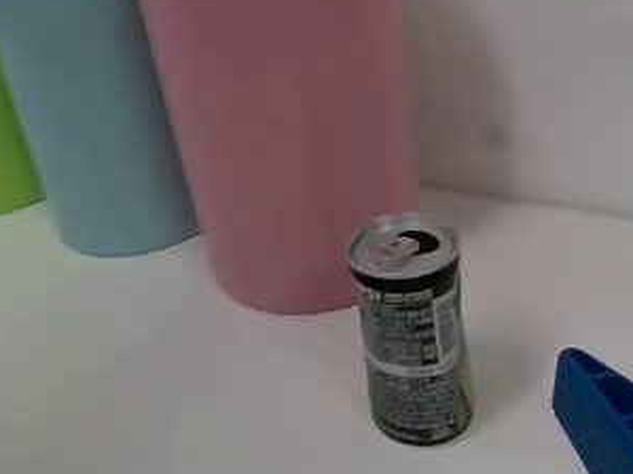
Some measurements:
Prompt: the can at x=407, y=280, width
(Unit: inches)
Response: ~1.8 inches.

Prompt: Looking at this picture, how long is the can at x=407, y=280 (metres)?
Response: ~0.112 metres.

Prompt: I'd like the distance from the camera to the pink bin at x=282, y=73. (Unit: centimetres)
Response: ~45.5 centimetres.

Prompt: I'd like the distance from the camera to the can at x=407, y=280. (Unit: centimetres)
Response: ~36.1 centimetres.

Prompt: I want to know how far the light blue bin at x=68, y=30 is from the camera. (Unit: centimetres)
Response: ~55.1 centimetres.

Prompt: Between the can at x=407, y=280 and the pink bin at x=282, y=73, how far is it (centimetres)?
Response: ~14.5 centimetres.

